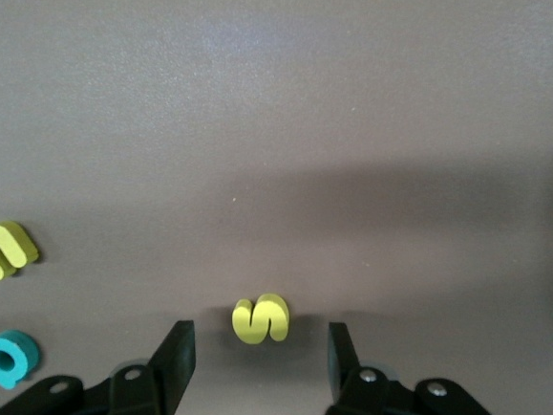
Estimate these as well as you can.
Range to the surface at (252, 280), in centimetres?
It's about 16.8 centimetres away.
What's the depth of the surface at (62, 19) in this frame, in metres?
0.155 metres from the camera.
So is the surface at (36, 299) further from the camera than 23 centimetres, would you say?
Nope.
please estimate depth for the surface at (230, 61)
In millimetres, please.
Approximately 151 millimetres.
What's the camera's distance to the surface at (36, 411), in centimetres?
Roughly 9.9 centimetres from the viewpoint.
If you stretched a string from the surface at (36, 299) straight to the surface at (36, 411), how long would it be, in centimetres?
Around 9.8 centimetres, point to point.
